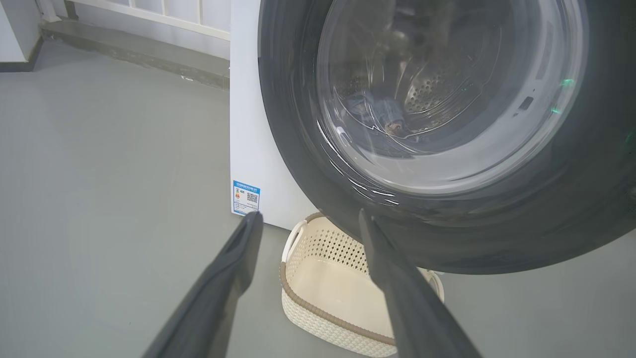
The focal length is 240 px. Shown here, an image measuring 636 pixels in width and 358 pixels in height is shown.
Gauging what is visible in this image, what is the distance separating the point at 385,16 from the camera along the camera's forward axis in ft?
1.165

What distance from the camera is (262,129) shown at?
18.37 inches

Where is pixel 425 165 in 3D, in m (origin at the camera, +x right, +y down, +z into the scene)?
(0.197, -0.014, 0.448)

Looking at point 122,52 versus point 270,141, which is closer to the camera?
point 270,141

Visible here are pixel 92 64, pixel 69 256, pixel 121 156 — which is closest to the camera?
pixel 69 256

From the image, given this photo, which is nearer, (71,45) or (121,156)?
(121,156)

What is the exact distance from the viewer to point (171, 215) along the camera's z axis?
606 millimetres

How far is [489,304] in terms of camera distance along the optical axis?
0.591 metres

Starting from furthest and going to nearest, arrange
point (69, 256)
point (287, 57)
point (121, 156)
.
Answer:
point (121, 156)
point (69, 256)
point (287, 57)

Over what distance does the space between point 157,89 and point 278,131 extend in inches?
37.18

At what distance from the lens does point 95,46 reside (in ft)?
3.693

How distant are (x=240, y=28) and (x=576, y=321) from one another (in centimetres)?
103.5

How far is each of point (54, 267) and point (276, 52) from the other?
59.1cm

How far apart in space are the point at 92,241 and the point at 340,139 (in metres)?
0.574

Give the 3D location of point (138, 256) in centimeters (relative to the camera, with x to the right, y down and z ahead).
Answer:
(-38.3, 17.9, 50.9)

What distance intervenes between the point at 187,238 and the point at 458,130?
0.615 m

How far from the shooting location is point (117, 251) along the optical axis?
505mm

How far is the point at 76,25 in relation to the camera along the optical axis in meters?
1.191

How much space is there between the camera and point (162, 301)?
1.490 feet

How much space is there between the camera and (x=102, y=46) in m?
1.122

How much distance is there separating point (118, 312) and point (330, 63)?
574mm

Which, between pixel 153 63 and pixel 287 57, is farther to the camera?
pixel 153 63

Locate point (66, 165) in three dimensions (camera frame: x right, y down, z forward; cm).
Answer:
(-70.0, -2.1, 64.5)
